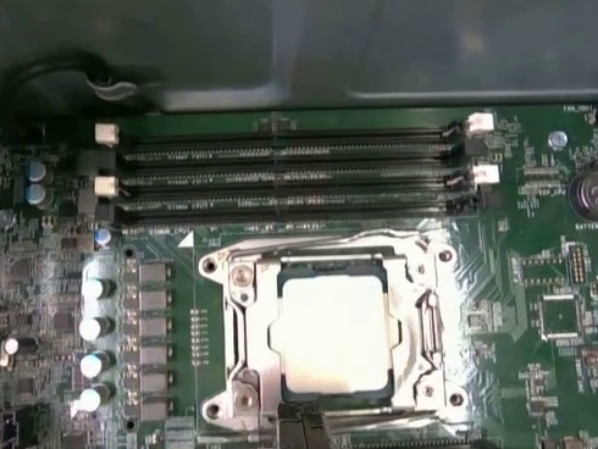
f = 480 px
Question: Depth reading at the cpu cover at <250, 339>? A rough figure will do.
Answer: Roughly 18 centimeters.

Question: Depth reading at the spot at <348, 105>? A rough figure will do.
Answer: Roughly 20 centimeters.

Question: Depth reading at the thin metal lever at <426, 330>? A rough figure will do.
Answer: Roughly 19 centimeters.

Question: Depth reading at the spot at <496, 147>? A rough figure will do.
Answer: Roughly 21 centimeters.

